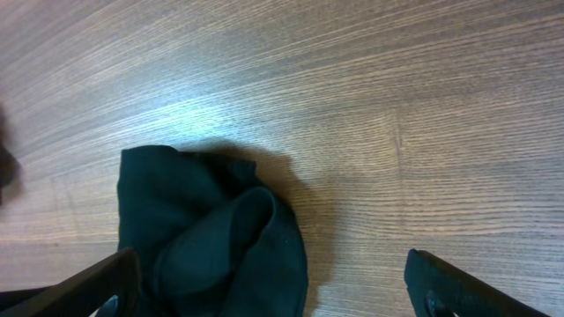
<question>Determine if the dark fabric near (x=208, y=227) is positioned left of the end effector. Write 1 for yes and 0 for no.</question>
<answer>1</answer>
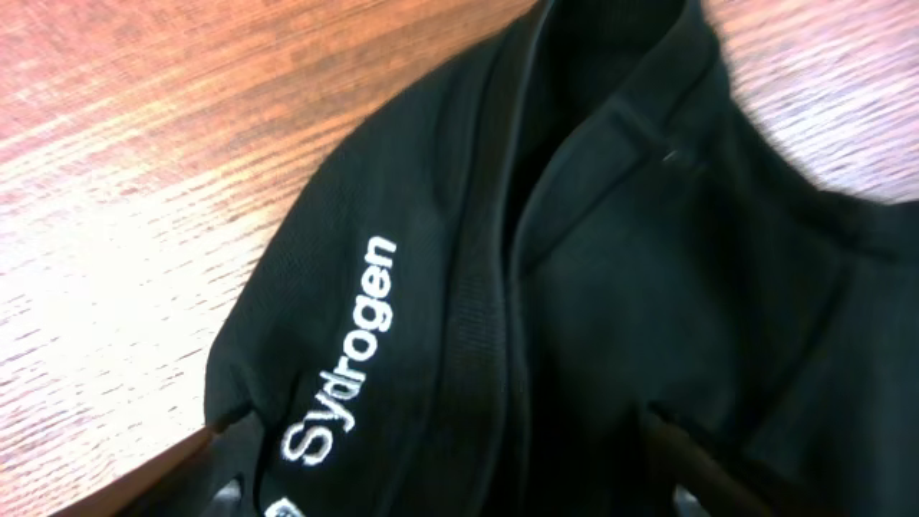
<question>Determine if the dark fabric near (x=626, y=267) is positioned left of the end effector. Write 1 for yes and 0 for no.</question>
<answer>0</answer>
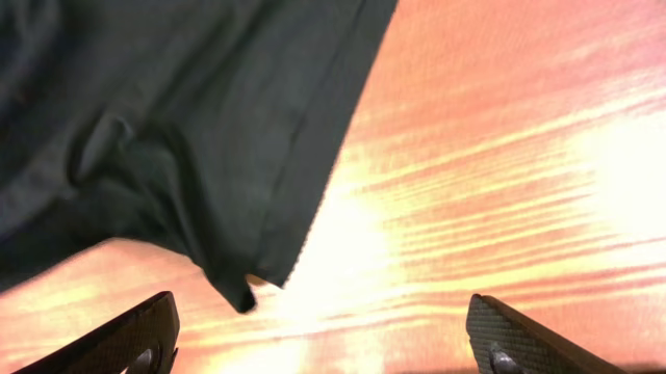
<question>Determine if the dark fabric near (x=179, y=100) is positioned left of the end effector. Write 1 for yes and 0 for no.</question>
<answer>1</answer>
